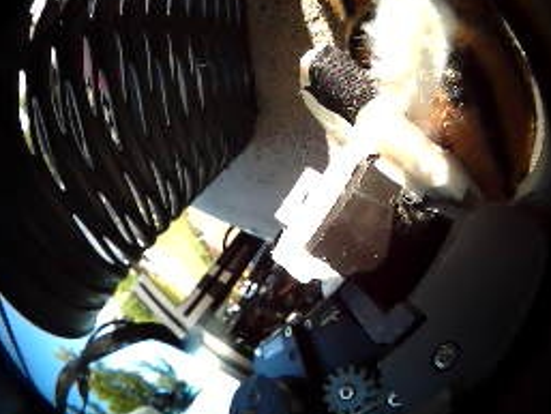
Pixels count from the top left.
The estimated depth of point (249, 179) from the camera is 6.0 in.
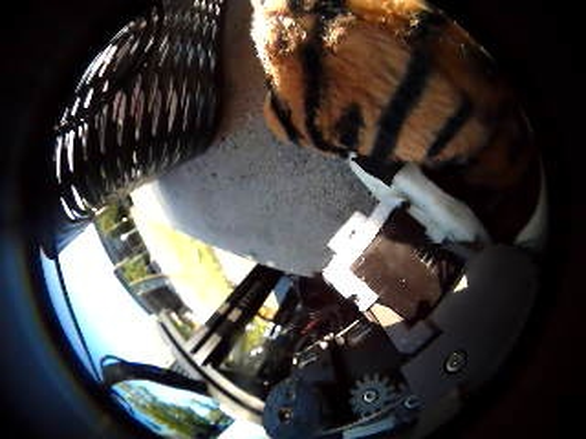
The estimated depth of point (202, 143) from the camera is 3.1 in.
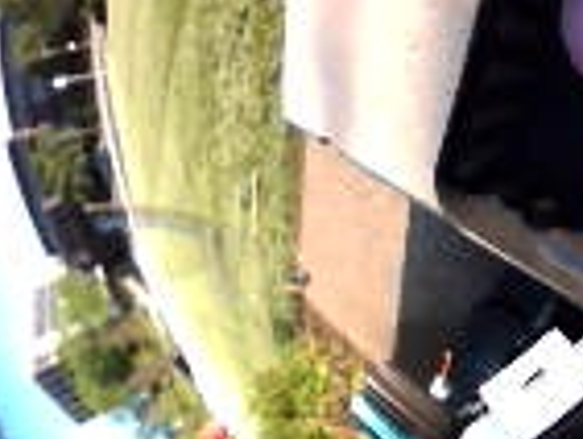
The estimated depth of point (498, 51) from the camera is 6.9 in.
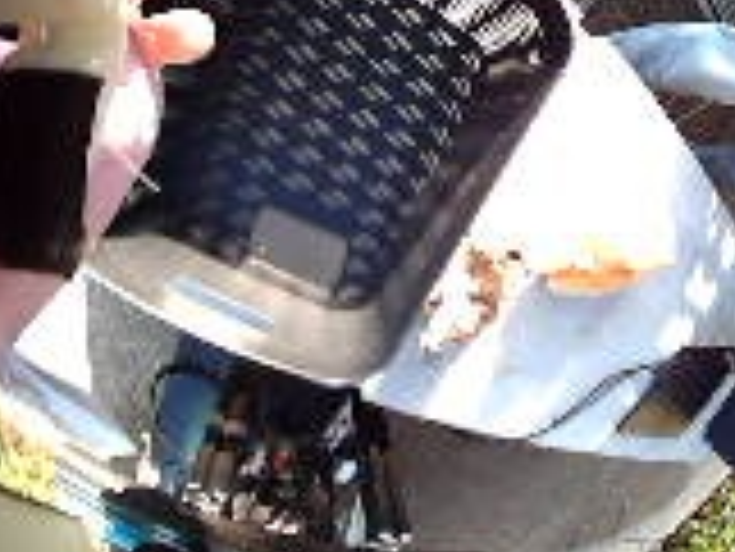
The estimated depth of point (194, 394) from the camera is 26.7 in.
